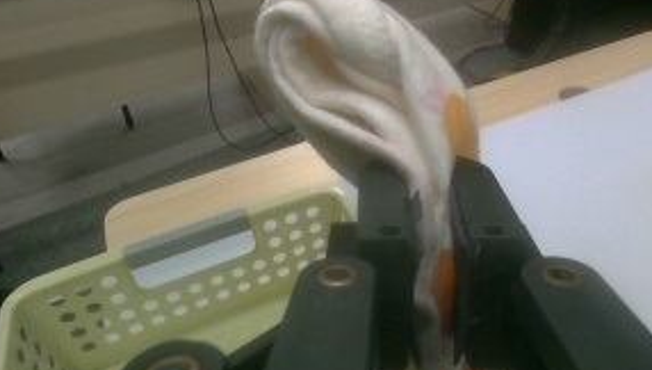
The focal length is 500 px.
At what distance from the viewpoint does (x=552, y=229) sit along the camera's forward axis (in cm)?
39.8

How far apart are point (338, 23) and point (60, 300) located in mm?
287

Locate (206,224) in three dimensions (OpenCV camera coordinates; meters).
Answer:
(-0.076, 0.025, 0.329)

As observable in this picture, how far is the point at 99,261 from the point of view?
31.7cm

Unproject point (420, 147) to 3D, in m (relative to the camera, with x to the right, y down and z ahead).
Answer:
(0.020, -0.008, 0.102)

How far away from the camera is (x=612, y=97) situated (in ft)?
1.75

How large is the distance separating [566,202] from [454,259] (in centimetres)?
38.5

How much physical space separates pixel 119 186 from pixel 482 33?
1523 millimetres

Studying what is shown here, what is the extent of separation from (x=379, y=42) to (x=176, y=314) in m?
0.30

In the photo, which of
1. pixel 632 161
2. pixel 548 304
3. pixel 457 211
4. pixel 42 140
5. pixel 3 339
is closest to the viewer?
pixel 548 304

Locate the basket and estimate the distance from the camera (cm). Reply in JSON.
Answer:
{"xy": [119, 304], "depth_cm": 33.3}

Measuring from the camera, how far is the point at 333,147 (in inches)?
4.45

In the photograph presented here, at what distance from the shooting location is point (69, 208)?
1.47 meters

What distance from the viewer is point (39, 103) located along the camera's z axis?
4.323 feet

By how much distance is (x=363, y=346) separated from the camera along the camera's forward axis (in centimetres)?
5.9

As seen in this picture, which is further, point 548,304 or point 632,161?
point 632,161

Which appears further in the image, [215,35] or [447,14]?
[447,14]

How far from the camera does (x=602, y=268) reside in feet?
1.20

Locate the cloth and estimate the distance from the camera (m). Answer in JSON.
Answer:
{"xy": [370, 87], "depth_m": 0.108}
